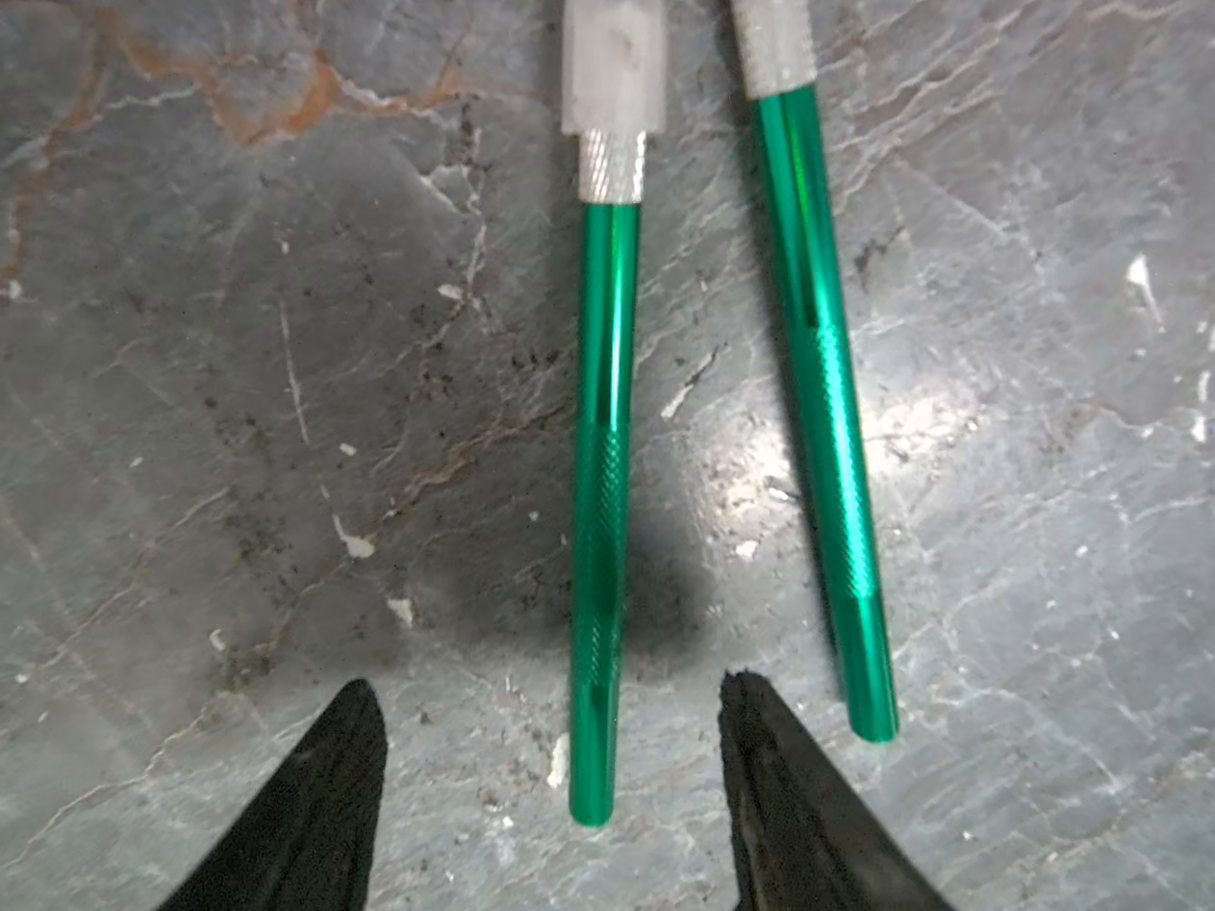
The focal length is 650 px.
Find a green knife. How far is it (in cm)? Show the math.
Position in the image: (597, 461)
Edges: (591, 825), (611, 204)
Size in the image = √((611 - 591)² + (825 - 204)²) = 621 px
Real size ≈ 9.3 cm
Depth = focal length × real size / size in the image = 650 × 9.3 / 621 = 9.7 cm
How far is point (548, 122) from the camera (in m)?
0.08
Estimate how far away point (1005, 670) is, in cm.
10.8
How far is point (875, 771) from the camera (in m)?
0.11
